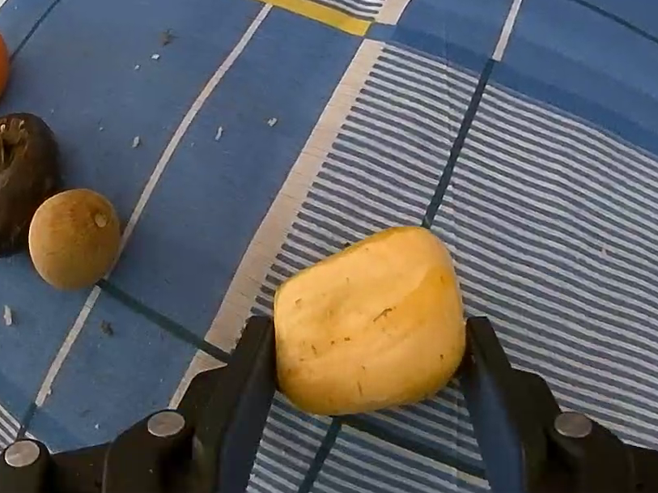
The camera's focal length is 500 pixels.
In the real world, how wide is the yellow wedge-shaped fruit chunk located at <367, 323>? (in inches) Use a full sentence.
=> The yellow wedge-shaped fruit chunk located at <367, 323> is roughly 1.6 inches across.
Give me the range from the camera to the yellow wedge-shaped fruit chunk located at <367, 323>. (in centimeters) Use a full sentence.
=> Measured from the camera, the yellow wedge-shaped fruit chunk located at <367, 323> is 10.1 centimeters away.
